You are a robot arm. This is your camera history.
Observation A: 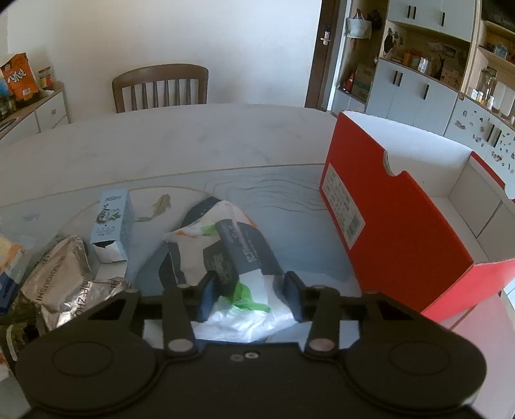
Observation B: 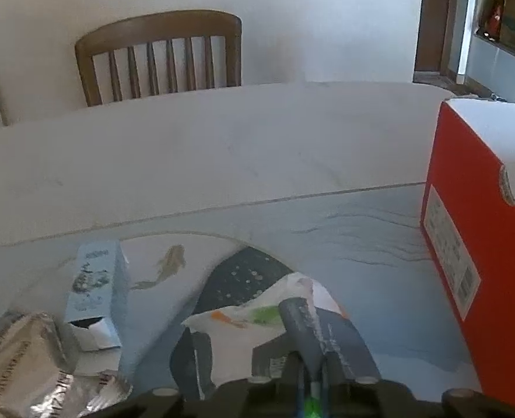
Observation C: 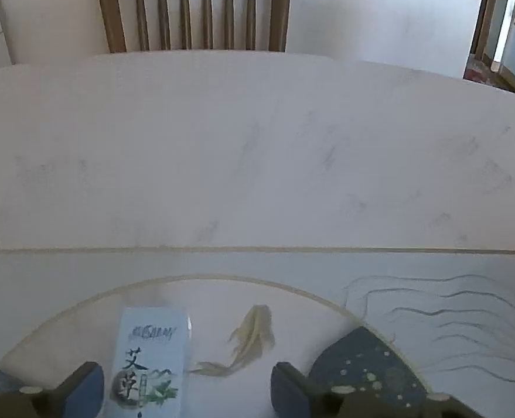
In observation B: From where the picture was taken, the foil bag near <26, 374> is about 7 inches away.
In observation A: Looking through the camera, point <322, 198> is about 12 inches away.
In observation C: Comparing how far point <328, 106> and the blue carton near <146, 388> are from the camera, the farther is point <328, 106>.
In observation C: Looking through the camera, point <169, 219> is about 11 inches away.
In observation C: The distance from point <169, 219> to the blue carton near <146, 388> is 5 inches.
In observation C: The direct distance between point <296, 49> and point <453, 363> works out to 41 inches.
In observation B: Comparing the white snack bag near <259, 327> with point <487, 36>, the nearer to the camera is the white snack bag near <259, 327>.
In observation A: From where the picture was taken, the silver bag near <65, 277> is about 5 inches away.
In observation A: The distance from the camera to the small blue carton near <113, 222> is 7 inches.
